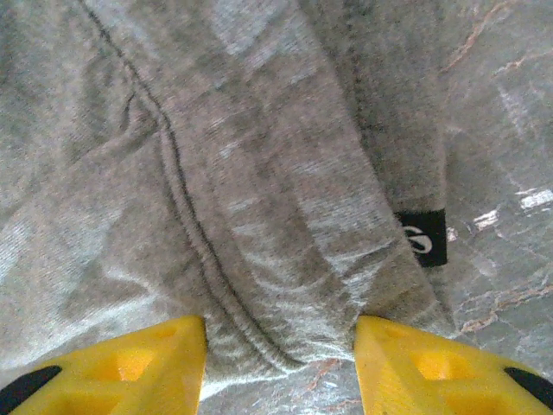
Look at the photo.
How far should the hand move laterally to line up with the grey cloth at pixel (212, 159)?
Left 0.019 metres
With depth held fixed, what translation aligns the gripper with the small dark tag at pixel (423, 226)?
Right 0.038 metres, then up 0.028 metres
Homework: given the wrist camera view, must the robot's hand move up or down to point directly at the grey cloth at pixel (212, 159)?
Up
